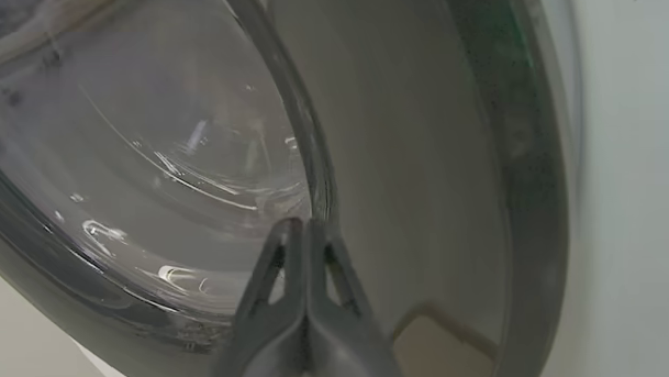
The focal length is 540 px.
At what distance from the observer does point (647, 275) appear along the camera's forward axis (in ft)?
0.59

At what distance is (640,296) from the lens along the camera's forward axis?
18.6 cm

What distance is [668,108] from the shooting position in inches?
5.66

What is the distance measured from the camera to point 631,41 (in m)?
0.14

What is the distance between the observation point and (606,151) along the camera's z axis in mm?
160

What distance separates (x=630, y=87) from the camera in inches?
5.70

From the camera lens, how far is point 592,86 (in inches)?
5.87

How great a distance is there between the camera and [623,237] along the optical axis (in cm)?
17.6
